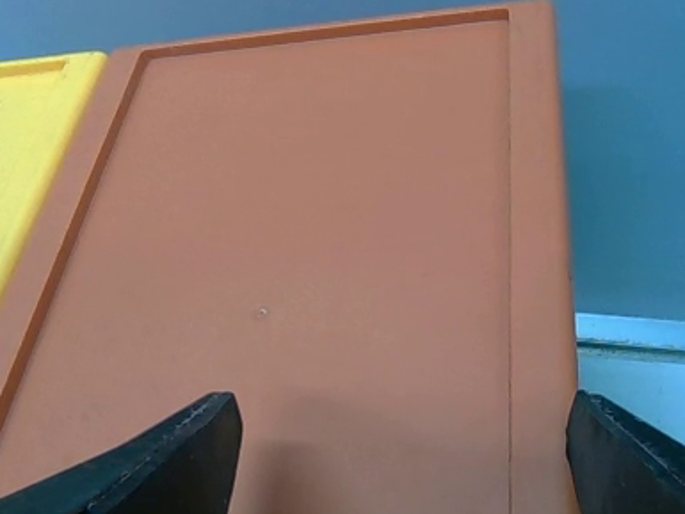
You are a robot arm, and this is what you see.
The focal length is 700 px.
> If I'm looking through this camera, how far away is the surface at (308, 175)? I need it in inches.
Somewhere near 8.4 inches.
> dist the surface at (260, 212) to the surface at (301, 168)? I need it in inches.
About 0.8 inches, straight-line.
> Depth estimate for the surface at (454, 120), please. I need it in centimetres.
Around 21.2 centimetres.
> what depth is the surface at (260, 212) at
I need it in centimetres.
21.0 centimetres.
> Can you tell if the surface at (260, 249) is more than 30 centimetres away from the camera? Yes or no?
no
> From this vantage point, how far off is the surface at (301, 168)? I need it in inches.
Looks like 8.5 inches.
